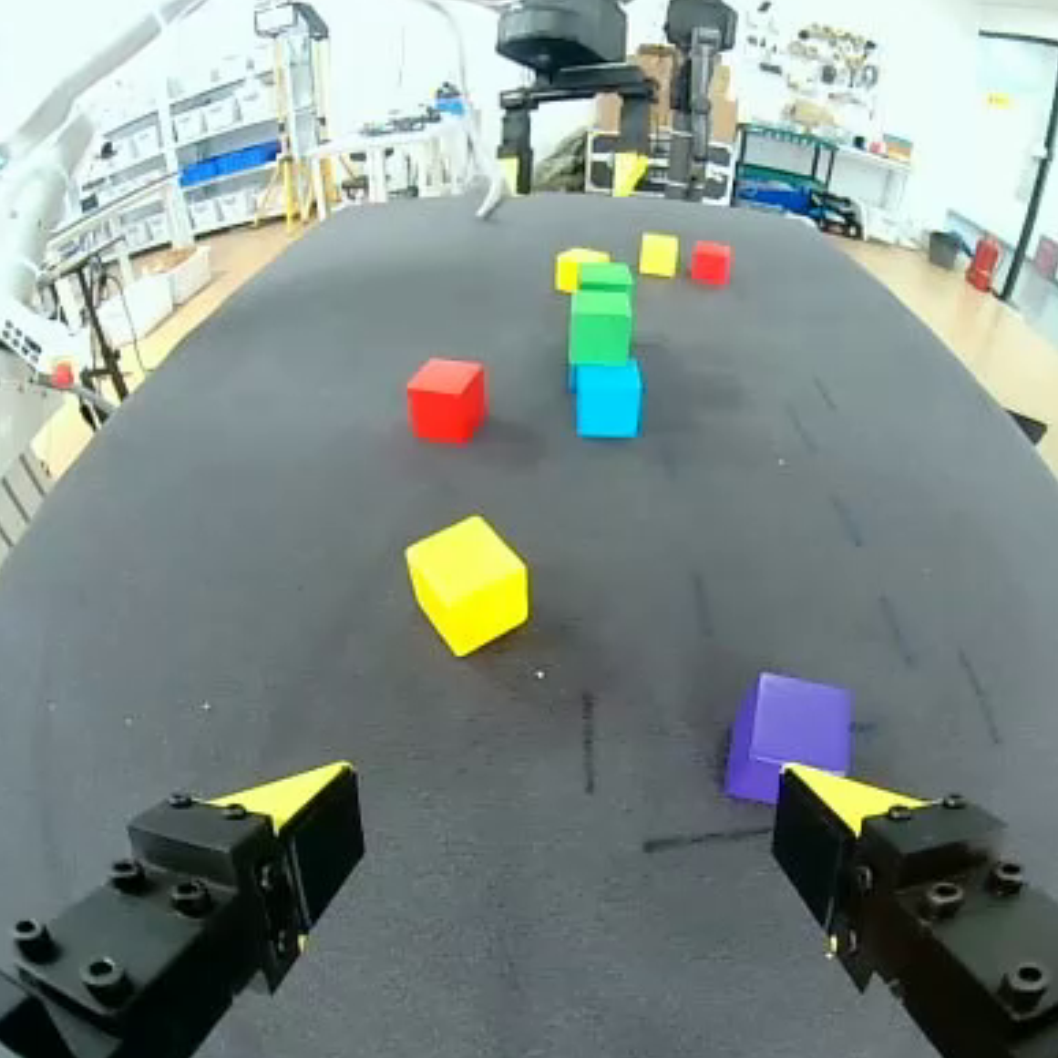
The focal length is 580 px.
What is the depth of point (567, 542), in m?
0.235
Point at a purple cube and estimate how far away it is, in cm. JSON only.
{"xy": [794, 720], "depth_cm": 15.1}
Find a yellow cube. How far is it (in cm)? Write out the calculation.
Position in the image: (471, 578)
Opposite edges: (442, 531), (499, 634)
Apparent size = sqrt((499 - 442)^2 + (634 - 531)^2) = 118 px
Actual size ≈ 4.0 cm
Distance = focal length * actual size / apparent size = 580 * 4.0 / 118 = 19.7 cm
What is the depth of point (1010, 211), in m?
2.540
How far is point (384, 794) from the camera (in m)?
0.162
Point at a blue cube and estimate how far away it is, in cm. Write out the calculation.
Position in the image: (611, 386)
Opposite edges: (606, 364), (606, 436)
Apparent size = 436 - 364 = 72 px
Actual size ≈ 3.6 cm
Distance = focal length * actual size / apparent size = 580 * 3.6 / 72 = 29.0 cm
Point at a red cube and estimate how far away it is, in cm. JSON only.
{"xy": [446, 392], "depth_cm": 25.7}
